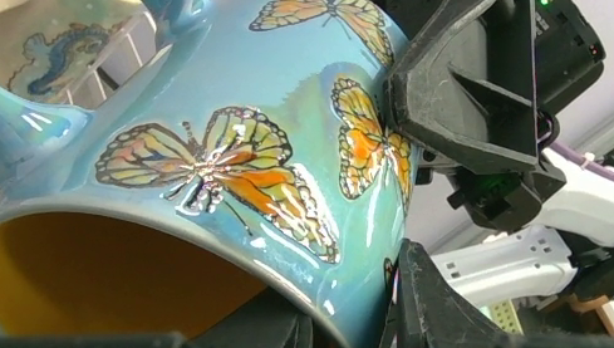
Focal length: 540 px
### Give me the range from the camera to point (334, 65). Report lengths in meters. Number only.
0.133

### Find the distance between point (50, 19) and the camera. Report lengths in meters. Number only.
0.379

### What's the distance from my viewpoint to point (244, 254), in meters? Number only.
0.092

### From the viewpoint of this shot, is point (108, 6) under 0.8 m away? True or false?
true

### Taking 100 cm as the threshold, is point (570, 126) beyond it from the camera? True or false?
false

